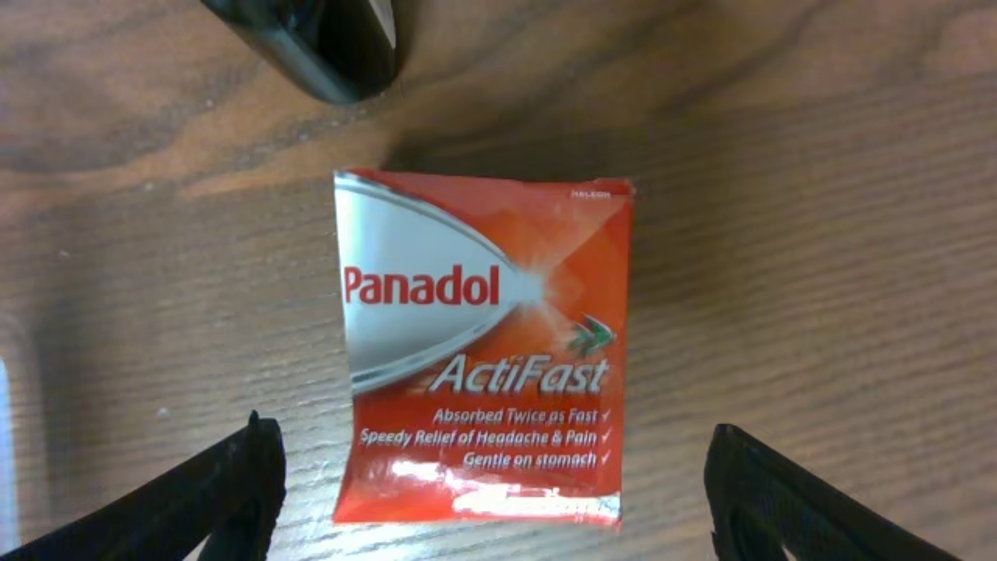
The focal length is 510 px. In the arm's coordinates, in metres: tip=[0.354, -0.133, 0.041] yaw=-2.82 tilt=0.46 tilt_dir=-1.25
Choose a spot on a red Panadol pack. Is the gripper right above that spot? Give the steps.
Red Panadol pack: at (486, 259)
Going straight down, the gripper lands at: (493, 436)
Error right in the picture ≈ -0.001 m
Error up in the picture ≈ 0.040 m
Picture right, in the arm's axes = (cos(yaw), sin(yaw)) = (cos(-2.82), sin(-2.82)) = (-0.949, -0.316)
Picture up, in the arm's axes = (-sin(yaw), cos(yaw)) = (0.316, -0.949)
Move = error right × picture right + error up × picture up = -0.001 × (-0.949, -0.316) + 0.040 × (0.316, -0.949) = (0.014, -0.038) m
Goal = tip + move = (0.354, -0.133) + (0.014, -0.038) = (0.368, -0.171) m
Length of the move = √(0.014² + (-0.038)²) = 0.040 m
Lined up (within 0.02 m)? 0.040 ≥ 0.02, so no
